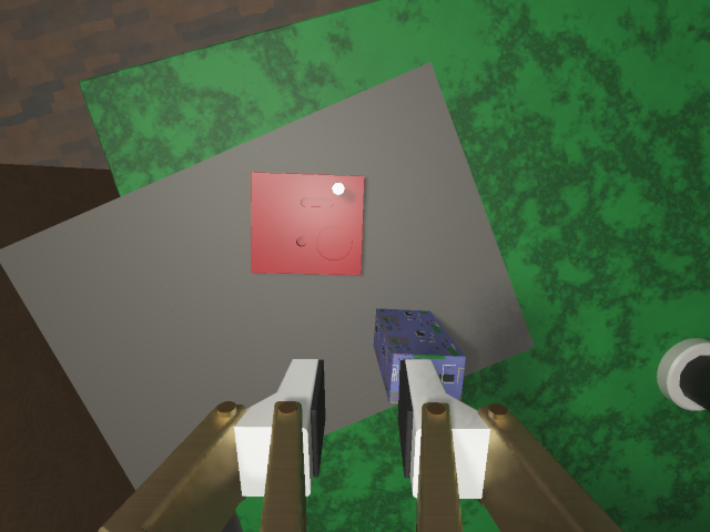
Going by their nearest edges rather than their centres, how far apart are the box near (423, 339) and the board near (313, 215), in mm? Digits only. 47
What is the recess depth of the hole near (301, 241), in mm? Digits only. 10
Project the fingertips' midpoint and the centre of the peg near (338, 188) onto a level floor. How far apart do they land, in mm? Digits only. 57
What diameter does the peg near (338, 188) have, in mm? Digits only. 12
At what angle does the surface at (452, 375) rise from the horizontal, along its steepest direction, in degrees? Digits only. 0
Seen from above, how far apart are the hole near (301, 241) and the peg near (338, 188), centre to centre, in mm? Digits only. 72
